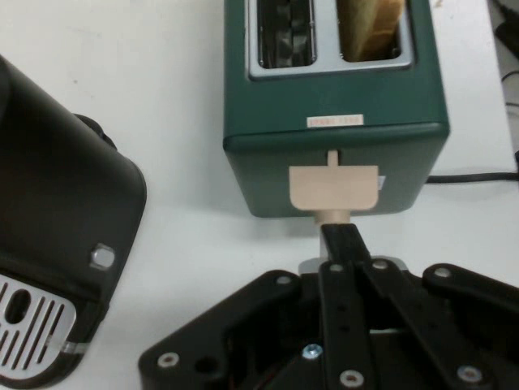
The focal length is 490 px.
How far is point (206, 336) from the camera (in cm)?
11.7
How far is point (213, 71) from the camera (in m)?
0.47
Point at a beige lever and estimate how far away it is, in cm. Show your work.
Position in the image: (332, 186)
Edges: (290, 189), (378, 184)
Size in pixels = √((378 - 290)² + (189 - 184)²) = 88 px
Real size ≈ 4.6 cm
Distance from the camera = focal length · real size / size in pixels = 490 · 4.6 / 88 = 25.6 cm
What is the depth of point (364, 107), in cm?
26.6
